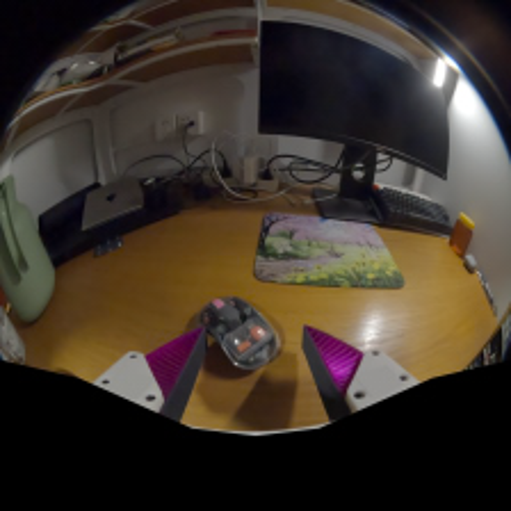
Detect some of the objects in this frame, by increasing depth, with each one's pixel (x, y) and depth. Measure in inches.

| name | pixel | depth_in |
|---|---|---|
| transparent computer mouse | [245, 336] | 7.4 |
| floral mouse pad | [299, 249] | 13.4 |
| black keyboard | [400, 208] | 16.0 |
| silver laptop | [122, 197] | 16.7 |
| white wall socket | [197, 119] | 20.3 |
| white wall socket | [165, 126] | 20.6 |

